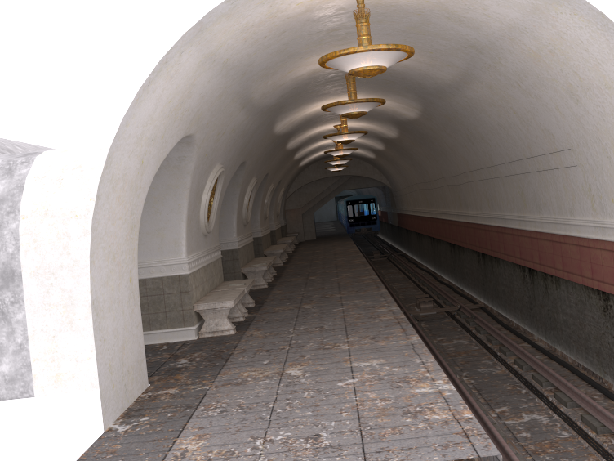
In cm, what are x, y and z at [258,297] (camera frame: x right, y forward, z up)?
(-100, 1508, -139)

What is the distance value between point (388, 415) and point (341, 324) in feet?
15.3

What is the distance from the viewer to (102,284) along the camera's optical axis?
680cm

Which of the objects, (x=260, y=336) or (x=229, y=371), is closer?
(x=229, y=371)

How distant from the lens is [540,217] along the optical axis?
1161cm

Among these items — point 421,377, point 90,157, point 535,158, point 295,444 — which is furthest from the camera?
point 535,158

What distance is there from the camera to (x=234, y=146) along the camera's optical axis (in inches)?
509

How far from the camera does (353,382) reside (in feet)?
23.7

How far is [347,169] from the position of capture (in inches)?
1384

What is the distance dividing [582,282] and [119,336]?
20.9ft

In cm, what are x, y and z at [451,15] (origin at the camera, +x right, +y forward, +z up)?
(167, 827, 249)

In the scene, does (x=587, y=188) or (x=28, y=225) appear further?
(x=587, y=188)

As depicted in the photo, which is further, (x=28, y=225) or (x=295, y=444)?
(x=28, y=225)

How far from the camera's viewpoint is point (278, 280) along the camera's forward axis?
18.2 metres

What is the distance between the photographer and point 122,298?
291 inches

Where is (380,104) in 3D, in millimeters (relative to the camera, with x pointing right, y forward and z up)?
(1148, 11162, 1960)

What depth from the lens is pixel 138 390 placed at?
768cm

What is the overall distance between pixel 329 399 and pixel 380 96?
9.59 meters

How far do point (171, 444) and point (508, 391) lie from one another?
594 centimetres

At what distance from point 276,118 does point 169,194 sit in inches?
174

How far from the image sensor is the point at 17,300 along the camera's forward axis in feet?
26.8

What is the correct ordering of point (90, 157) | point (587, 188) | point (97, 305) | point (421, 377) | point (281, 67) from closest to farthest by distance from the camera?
point (97, 305) → point (421, 377) → point (90, 157) → point (587, 188) → point (281, 67)

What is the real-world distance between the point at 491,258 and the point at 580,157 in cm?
724
